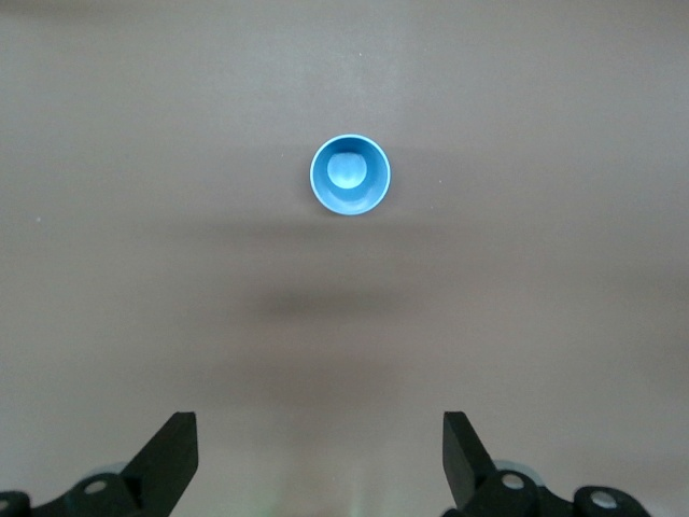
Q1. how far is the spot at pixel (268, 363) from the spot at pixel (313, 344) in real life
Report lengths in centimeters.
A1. Roughly 7.0 centimetres.

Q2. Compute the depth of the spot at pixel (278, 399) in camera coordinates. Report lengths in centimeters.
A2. Its depth is about 60.0 centimetres.

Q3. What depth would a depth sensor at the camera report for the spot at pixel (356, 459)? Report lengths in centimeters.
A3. Looks like 63.5 centimetres.

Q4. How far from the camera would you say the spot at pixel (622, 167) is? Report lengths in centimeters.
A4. I'd estimate 52.7 centimetres.

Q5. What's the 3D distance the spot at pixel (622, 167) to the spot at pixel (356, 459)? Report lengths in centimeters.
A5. Roughly 55.0 centimetres.

